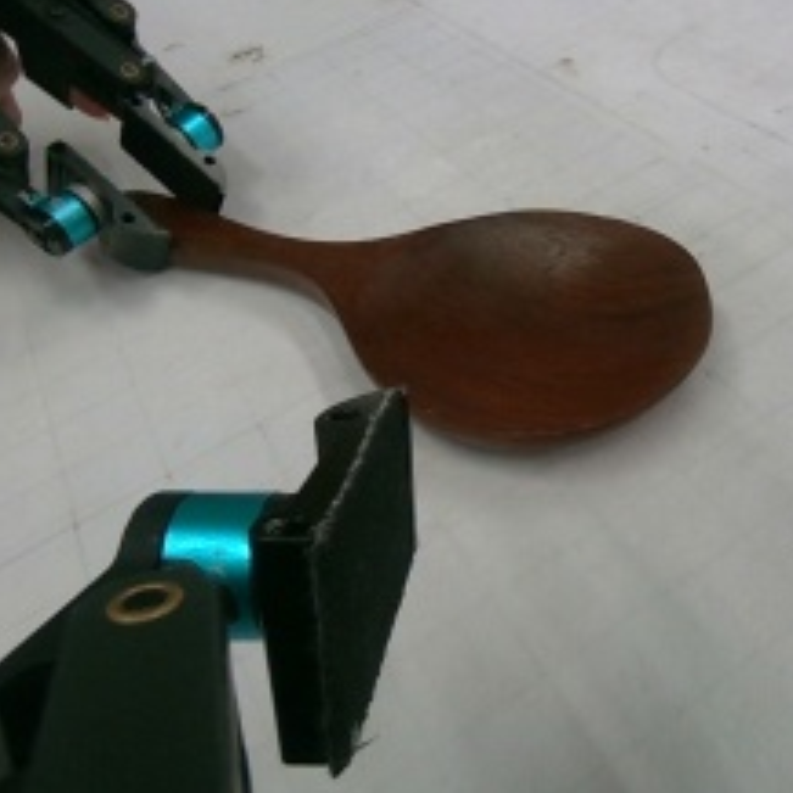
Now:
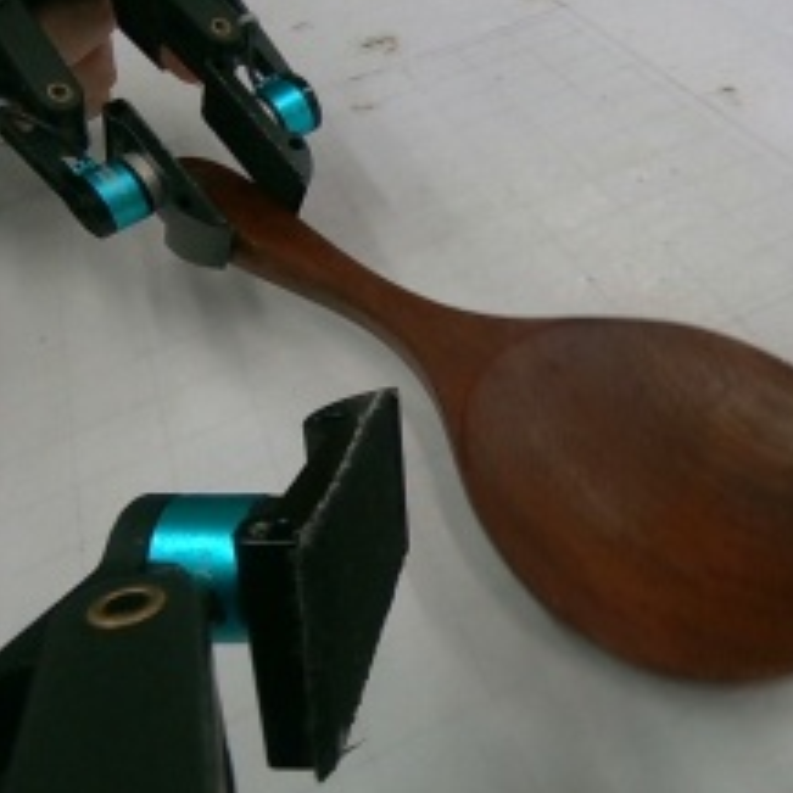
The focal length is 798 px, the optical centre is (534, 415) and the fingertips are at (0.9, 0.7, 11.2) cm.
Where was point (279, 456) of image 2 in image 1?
[158, 420]
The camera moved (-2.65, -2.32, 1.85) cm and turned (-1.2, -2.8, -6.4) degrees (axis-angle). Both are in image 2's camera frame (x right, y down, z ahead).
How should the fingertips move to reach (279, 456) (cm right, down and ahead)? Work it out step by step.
Match in image 1: (158, 420)
Lens distortion: small
Without the rotation = (158, 420) rotated by (1.2, 2.8, 6.4) degrees = (207, 364)
Disparity in y = 364 - 456 = -92 px
Pixels from centre = 364 - 415 = -51 px
Depth = (focal length * move down - pixels from centre * move ahead) / disparity = (798 * (-2.32) - (-51) * 1.85) / (-92) = (-1851.36 - (-94.35)) / (-92) = -1757.01 / (-92) = 19.1 cm
Right of the camera = (x - centre x) * depth / focal length = (279 - 534) * 19.1 / 798 = -6.1 cm
Down from the camera = (y - centre y) * depth / focal length = (456 - 415) * 19.1 / 798 = 1.0 cm
Offset = (right, down, depth) - fingertips = (-6.1, 1.0, 19.1) - (0.9, 0.7, 11.2) = (-7.0, 0.3, 7.9) cm
Between the fingers? no
